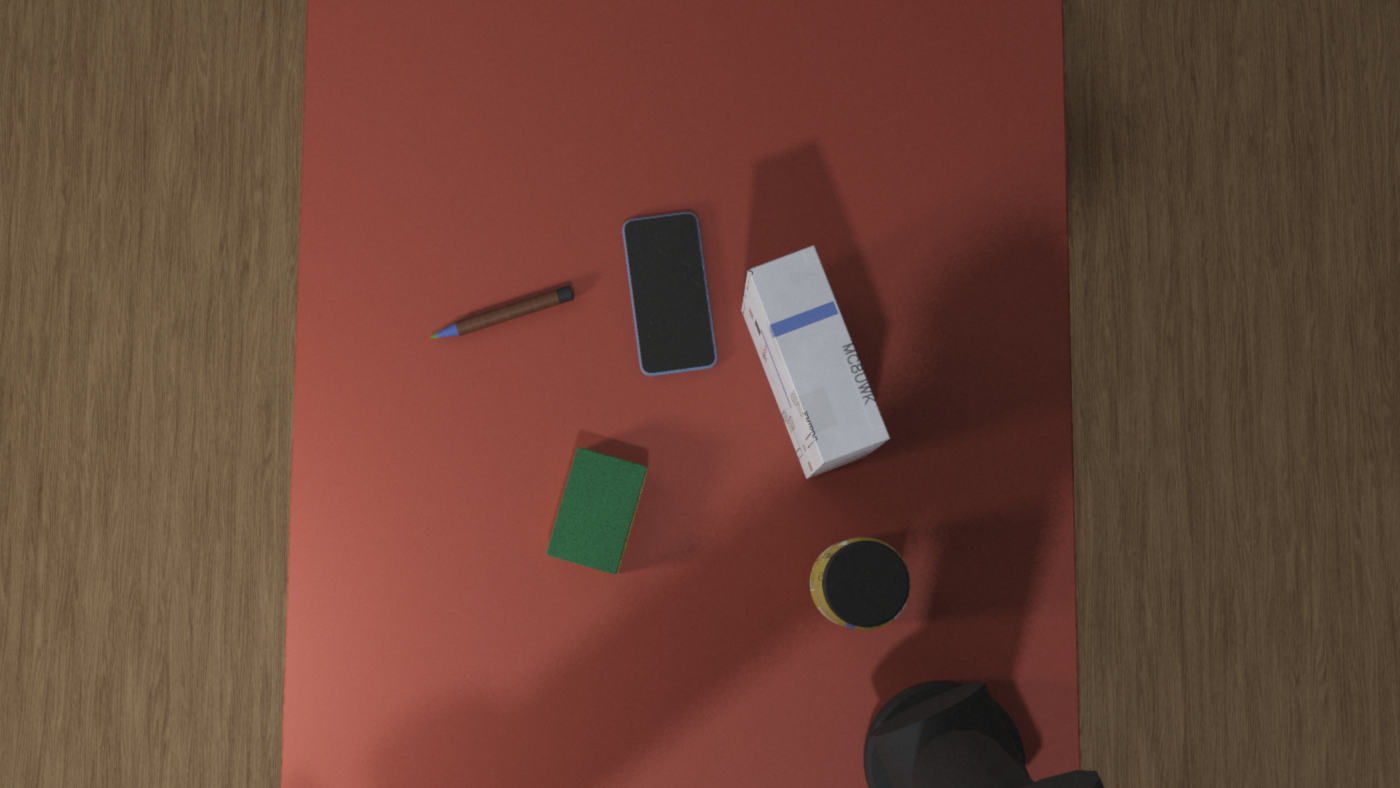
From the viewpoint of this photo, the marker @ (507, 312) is 1.5 m away.
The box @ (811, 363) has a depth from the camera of 1.3 m.
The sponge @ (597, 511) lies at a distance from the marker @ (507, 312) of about 0.2 m.
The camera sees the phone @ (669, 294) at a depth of 1.5 m.
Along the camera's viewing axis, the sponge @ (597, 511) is 1.4 m out.
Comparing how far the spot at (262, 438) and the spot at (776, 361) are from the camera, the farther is the spot at (262, 438).
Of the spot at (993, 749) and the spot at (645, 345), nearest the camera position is the spot at (993, 749).
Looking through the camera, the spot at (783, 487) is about 1.5 m away.
